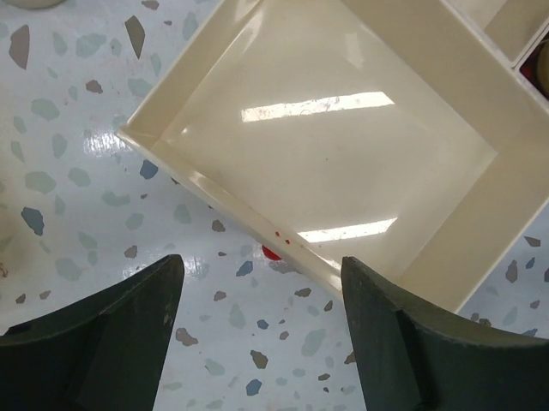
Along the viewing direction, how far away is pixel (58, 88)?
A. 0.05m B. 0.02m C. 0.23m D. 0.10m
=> C
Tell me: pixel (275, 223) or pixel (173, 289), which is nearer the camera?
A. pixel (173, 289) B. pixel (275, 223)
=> A
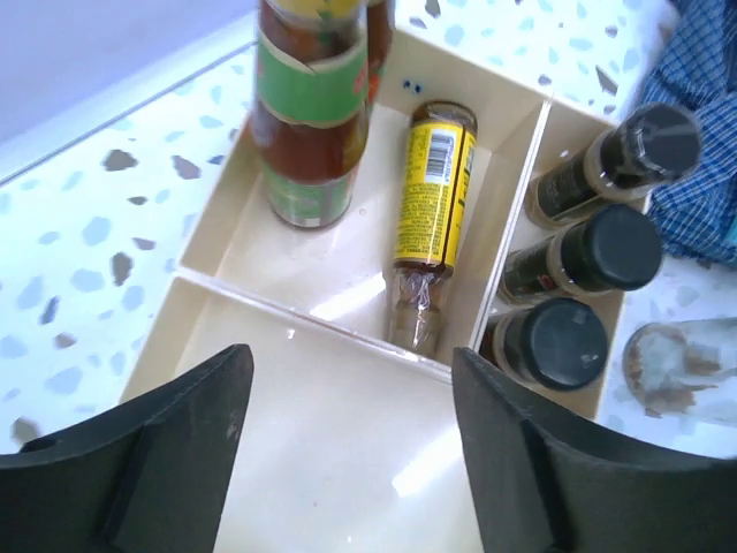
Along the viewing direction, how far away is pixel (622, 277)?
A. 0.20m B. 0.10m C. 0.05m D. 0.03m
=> A
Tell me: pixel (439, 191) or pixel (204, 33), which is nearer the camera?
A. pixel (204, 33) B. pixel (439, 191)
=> B
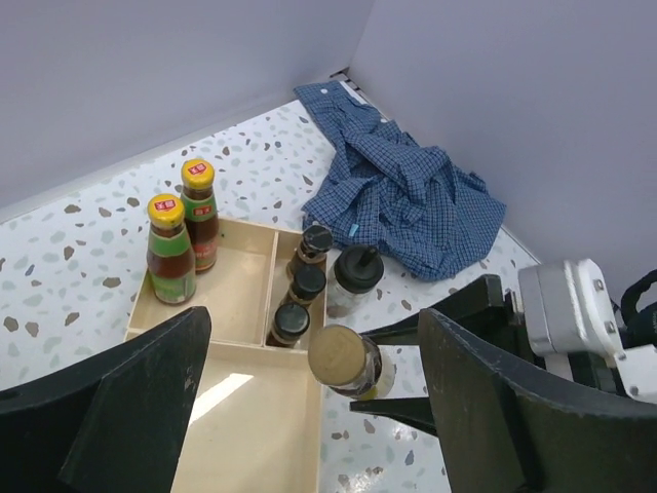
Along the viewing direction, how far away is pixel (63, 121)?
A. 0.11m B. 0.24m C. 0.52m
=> C
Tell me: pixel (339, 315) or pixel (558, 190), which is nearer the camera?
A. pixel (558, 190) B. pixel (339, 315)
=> B
